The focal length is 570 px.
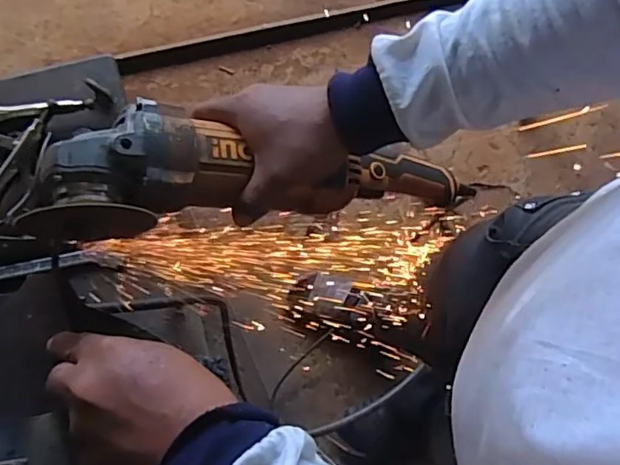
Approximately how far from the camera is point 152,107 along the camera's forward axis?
38.7 centimetres

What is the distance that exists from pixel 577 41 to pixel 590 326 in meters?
0.172

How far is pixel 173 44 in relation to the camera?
131.2 cm

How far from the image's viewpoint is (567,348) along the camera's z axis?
0.869 feet

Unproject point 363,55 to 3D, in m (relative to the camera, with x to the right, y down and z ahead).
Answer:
(0.126, -0.419, 1.361)

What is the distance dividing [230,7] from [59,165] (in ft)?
3.715

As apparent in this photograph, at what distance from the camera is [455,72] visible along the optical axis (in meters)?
0.370

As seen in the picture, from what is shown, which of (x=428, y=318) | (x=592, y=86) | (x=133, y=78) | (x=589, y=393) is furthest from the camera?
(x=133, y=78)

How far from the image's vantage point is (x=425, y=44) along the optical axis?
1.231 ft

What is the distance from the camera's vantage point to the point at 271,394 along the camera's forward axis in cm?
119.4

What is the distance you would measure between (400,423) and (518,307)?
90.7 cm

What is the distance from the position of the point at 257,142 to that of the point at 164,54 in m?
0.998

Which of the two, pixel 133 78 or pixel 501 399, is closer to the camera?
pixel 501 399

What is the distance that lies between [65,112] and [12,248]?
0.586 ft

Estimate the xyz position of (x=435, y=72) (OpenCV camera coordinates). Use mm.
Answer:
(80, -102, 367)

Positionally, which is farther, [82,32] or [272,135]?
[82,32]

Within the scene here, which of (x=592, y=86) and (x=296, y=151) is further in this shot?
(x=296, y=151)

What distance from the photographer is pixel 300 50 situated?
134.3 centimetres

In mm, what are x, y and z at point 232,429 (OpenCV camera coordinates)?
(-41, 103, 299)

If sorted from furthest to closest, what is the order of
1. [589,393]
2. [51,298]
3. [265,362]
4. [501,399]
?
[265,362], [51,298], [501,399], [589,393]

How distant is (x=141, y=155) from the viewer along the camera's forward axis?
36.9cm

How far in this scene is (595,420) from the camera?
23.2 centimetres

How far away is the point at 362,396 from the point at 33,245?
744mm
